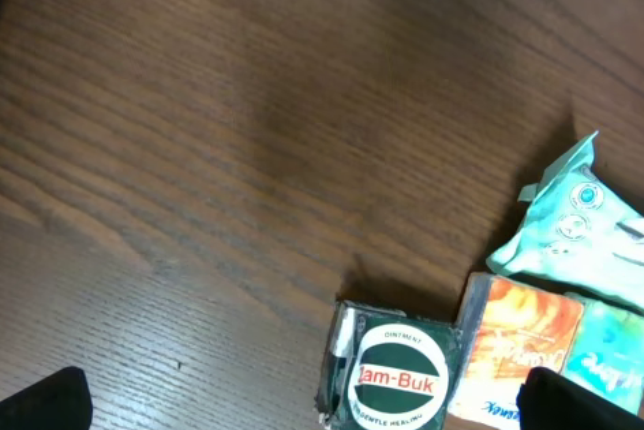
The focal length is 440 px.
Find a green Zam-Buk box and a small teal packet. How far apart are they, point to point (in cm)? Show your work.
Green Zam-Buk box: pixel (393, 365), depth ≈ 21.4 cm
Small teal packet: pixel (587, 243), depth ≈ 21.2 cm
Offset in the image plane ≈ 11.0 cm
Depth offset = 21.4 - 21.2 = 0.2 cm
Total distance = sqrt(offset in the image plane^2 + depth offset^2) = sqrt(11.0^2 + 0.2^2) = 11.0 cm
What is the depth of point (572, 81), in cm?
24.6
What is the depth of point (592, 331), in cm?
22.0
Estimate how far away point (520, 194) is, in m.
0.245
